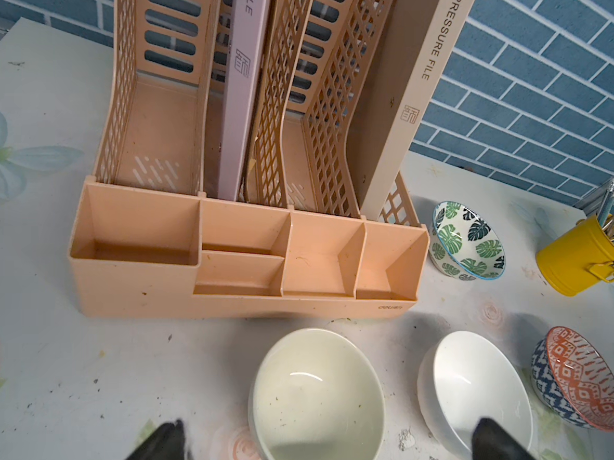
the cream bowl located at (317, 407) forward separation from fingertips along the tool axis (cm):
15.5
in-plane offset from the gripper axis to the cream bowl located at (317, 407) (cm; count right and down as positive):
-1.1, 20.4
